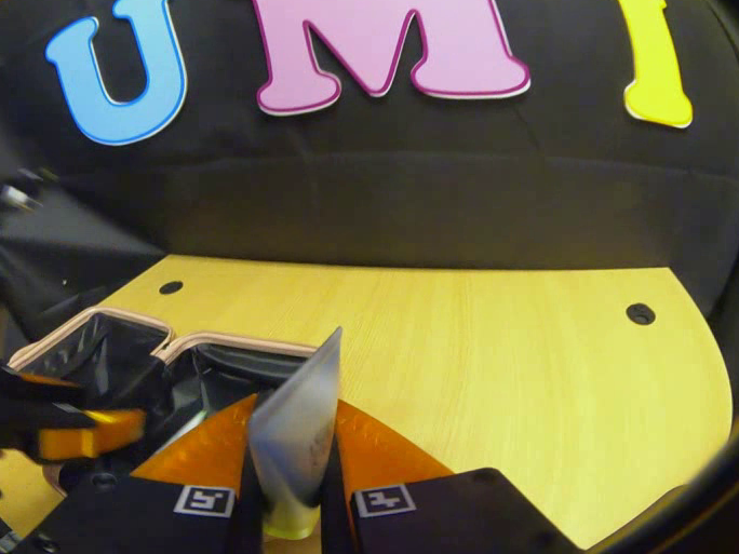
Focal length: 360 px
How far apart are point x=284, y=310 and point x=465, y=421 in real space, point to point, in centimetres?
34.6 cm
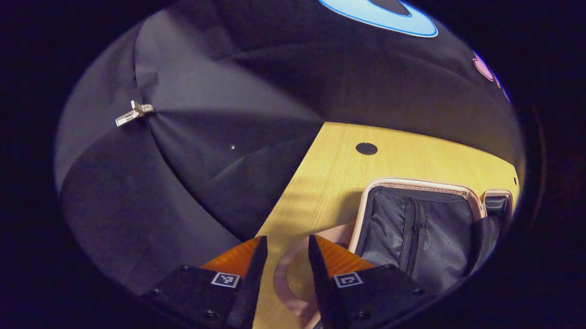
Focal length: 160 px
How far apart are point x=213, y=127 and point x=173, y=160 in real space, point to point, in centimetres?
15.7 cm
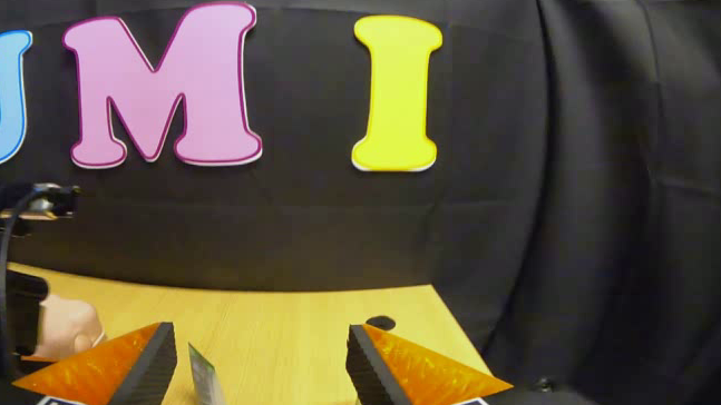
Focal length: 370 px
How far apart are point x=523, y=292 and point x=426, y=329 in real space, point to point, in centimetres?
32.1 cm
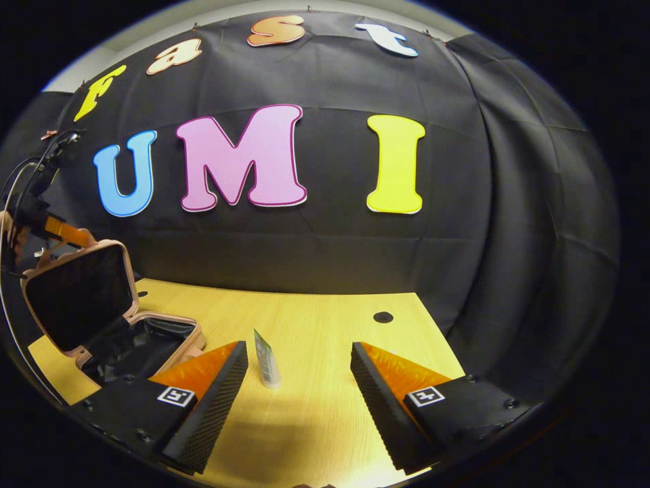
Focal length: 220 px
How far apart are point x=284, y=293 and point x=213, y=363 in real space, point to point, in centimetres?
60.4 cm
